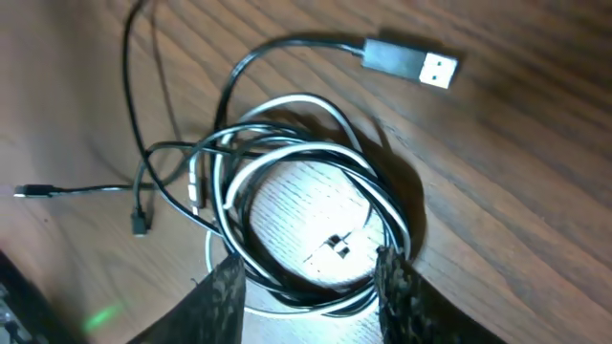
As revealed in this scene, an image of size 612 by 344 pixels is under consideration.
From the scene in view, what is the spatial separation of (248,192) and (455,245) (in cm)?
12.0

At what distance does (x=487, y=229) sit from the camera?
0.14 m

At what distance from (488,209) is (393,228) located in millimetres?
42

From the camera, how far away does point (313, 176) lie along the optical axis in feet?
0.58

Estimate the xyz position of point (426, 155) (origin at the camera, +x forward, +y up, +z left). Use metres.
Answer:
(0.145, 0.007, -0.058)

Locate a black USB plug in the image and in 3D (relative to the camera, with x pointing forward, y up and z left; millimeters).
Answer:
(411, 63), at (134, 47, -47)

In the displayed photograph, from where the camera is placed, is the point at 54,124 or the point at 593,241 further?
the point at 54,124

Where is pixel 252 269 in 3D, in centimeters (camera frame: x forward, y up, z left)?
(20.3, -6.5, 3.3)

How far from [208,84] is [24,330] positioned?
16.60 inches

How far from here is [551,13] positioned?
11.4 centimetres

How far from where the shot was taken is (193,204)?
21.5 cm

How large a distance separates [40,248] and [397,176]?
43.7 centimetres

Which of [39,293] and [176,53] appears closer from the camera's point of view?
[176,53]

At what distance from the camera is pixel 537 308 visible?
0.14 m

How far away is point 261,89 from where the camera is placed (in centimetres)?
17.9

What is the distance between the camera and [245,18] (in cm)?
17.3

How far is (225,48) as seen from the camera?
184 mm
